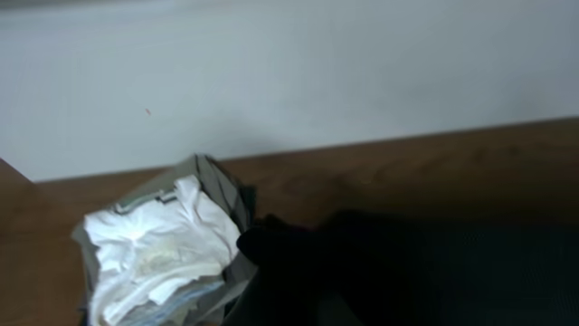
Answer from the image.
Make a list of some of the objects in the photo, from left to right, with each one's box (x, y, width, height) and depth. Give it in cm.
- gray fabric bin: [71, 155, 185, 171]; 55.6 cm
- white cloth: [84, 176, 156, 150]; 46.2 cm

